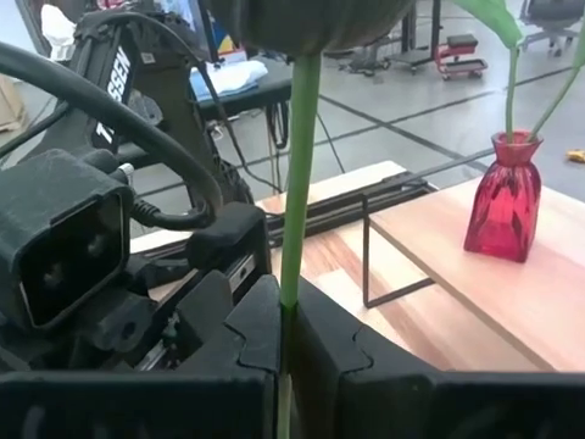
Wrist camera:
Cropping away the upper part of the picture bit by bit, which of the red vase or the leaf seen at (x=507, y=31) is the last to remain?
Answer:
The red vase.
Compared with the spot now at the image centre, does the leaf slip out of the picture earlier or later when the camera turns right?
Answer:
Later.
Could the gripper sweep through the whole left half of the photo and hit the red vase?
Answer:
No.
To set a sponge in the opposite half of the image from the red vase, should the robot put it in the right or left half?
Answer:
Left.
